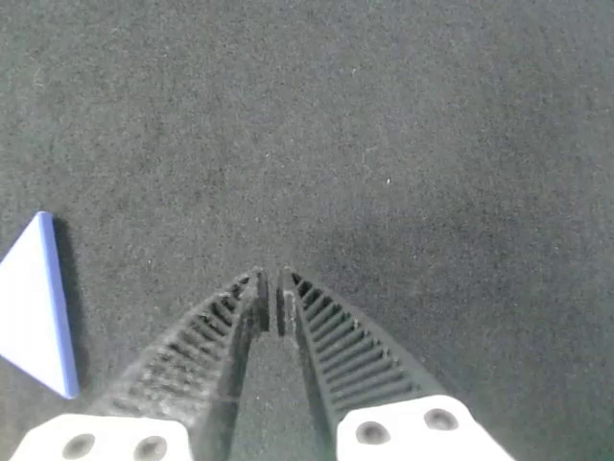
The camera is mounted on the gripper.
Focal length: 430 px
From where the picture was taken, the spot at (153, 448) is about 3 inches away.
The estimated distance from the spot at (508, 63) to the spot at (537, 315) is 4 inches.
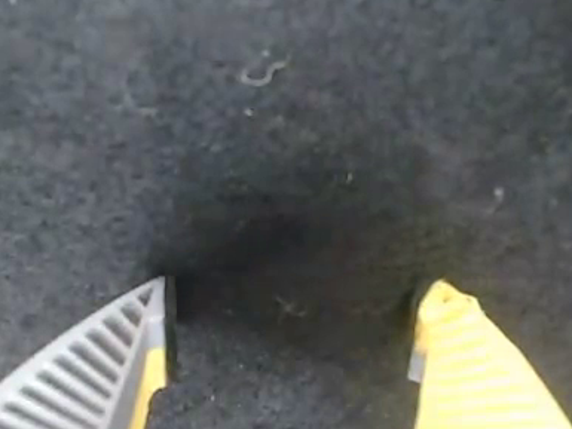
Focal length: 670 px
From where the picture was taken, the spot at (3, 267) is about 4 inches away.
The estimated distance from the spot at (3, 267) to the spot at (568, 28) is 4 inches.
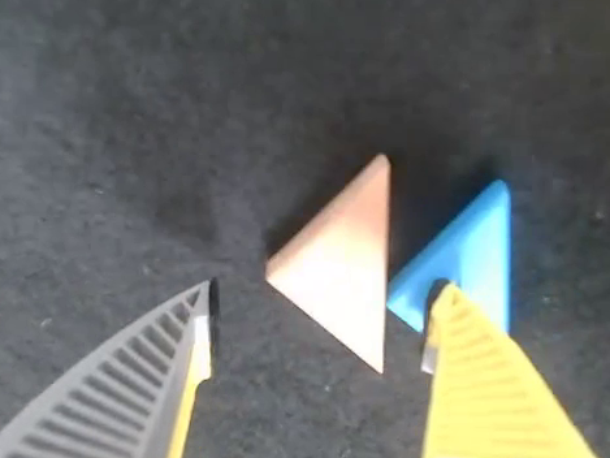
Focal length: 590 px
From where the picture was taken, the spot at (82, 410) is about 3 inches away.
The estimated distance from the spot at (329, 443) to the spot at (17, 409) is 3 inches.
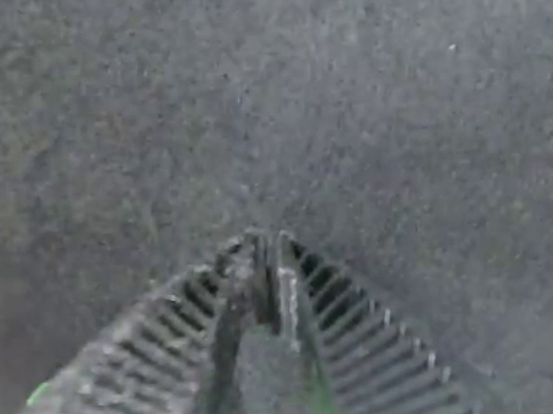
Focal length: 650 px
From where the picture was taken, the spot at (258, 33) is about 5 inches away.
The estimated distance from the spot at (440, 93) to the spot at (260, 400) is 3 inches.
